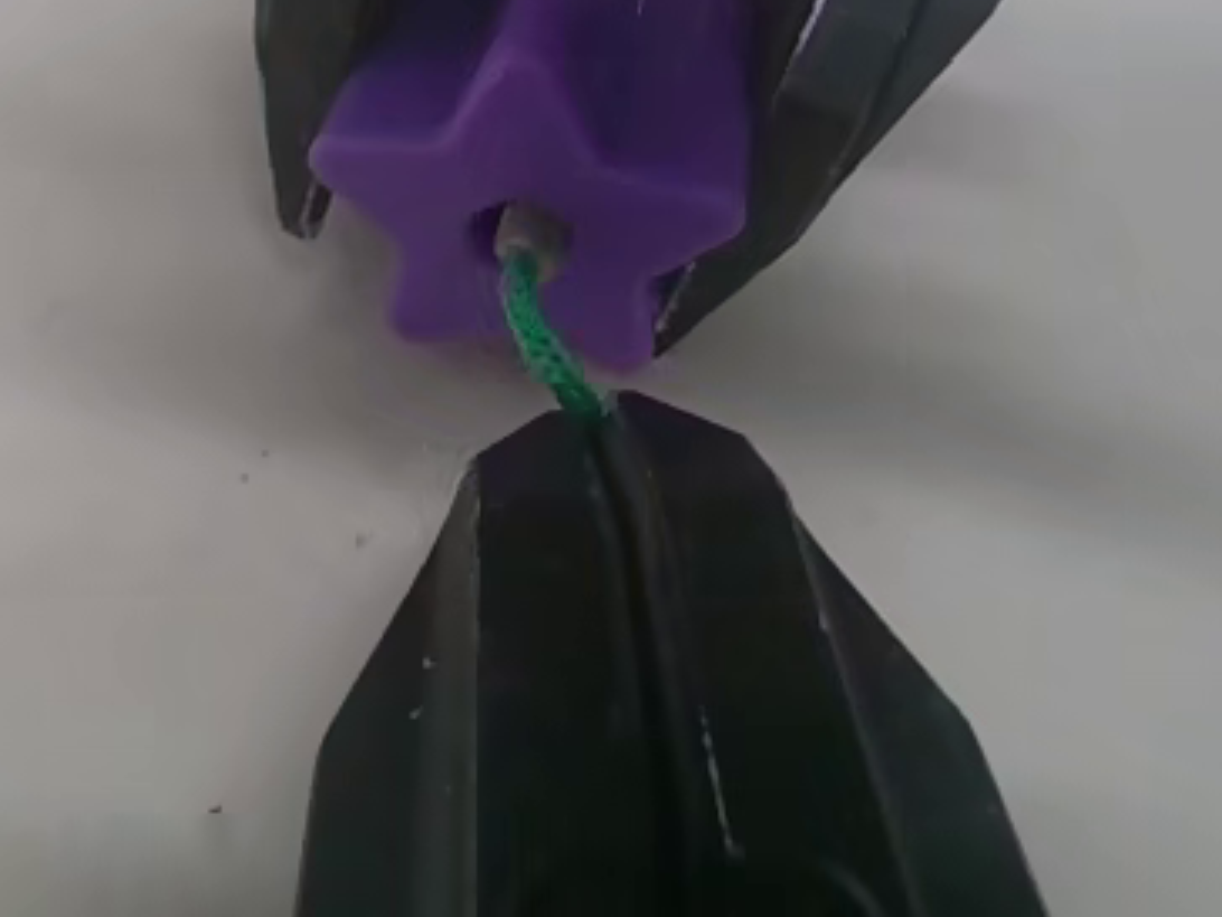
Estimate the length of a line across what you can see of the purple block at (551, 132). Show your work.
Physical size ≈ 3.0 cm
Edge pixels: (392, 23), (713, 243)
Size in the image = √((713 - 392)² + (243 - 23)²) = 389 px
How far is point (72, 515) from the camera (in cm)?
10.3
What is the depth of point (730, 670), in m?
0.065
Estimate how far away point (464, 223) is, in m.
0.098
